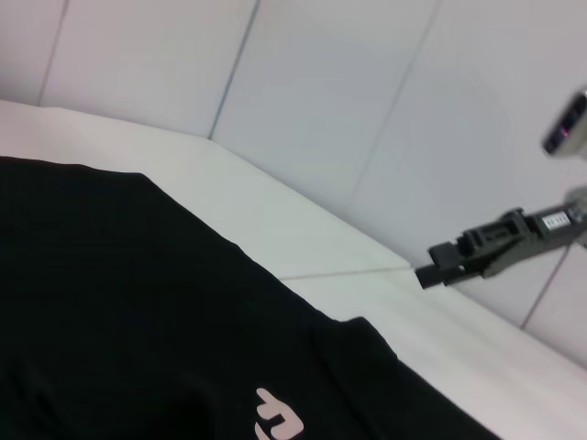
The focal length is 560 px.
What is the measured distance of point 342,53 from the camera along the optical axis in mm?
1109

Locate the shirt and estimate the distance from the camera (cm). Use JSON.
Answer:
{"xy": [110, 302], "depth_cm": 46.8}

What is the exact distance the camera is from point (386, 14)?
1.060m

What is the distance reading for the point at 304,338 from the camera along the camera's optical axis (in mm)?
554

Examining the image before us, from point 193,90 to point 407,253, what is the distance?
56.6 centimetres

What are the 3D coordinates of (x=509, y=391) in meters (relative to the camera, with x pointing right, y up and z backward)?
(0.256, -0.194, -0.648)

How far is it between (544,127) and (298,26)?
1.743ft

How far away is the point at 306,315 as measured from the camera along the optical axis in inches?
23.78

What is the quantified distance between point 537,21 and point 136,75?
2.367 feet

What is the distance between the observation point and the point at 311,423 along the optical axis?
0.434 m

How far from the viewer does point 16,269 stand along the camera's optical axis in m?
0.456

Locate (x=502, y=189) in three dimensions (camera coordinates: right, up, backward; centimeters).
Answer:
(36.1, 5.7, -94.3)

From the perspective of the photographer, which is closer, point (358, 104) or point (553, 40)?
point (553, 40)

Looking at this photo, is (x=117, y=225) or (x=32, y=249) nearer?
(x=32, y=249)

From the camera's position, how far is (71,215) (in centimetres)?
59.0

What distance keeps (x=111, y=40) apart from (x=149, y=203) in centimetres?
45.8

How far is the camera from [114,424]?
33.6 centimetres
